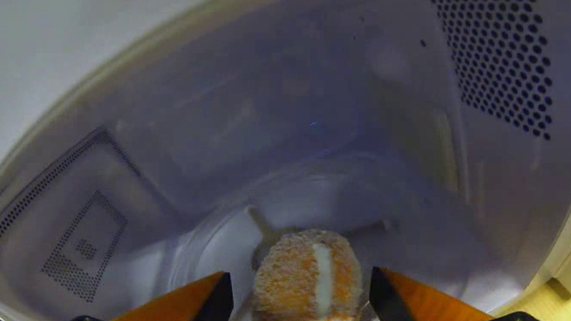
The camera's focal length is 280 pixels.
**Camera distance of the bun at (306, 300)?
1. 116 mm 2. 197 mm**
1

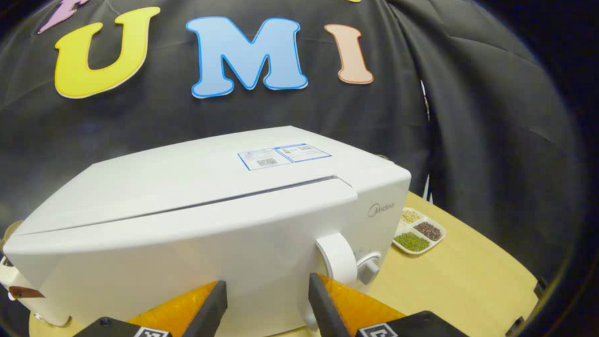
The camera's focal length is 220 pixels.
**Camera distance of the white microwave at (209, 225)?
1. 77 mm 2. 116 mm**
2

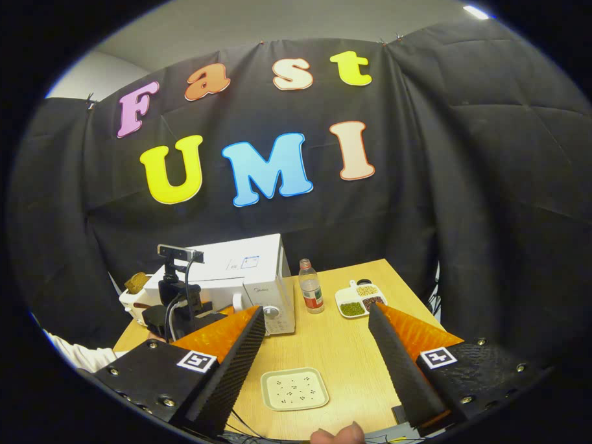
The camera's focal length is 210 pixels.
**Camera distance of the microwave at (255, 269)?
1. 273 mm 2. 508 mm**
2

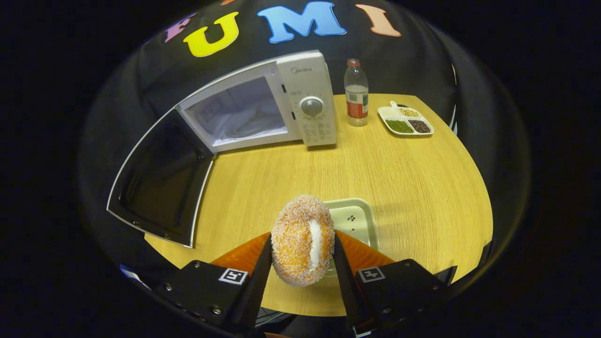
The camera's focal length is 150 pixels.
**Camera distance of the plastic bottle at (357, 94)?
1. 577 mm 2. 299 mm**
2

